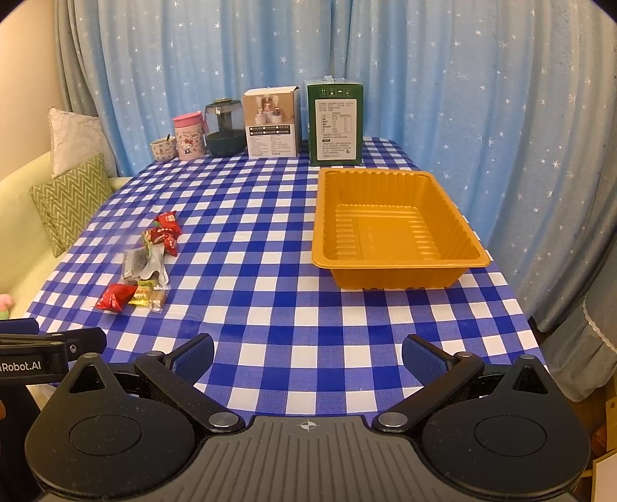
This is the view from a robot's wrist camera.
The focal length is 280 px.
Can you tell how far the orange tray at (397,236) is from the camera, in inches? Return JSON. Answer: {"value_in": 17.6}
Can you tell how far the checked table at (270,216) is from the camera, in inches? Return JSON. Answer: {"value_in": 19.7}
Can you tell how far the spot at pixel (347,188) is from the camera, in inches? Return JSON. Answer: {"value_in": 19.9}
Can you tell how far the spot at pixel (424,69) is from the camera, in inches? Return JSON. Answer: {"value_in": 27.3}
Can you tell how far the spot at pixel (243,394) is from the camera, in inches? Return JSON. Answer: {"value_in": 10.2}
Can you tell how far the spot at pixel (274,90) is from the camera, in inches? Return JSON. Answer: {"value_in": 25.1}
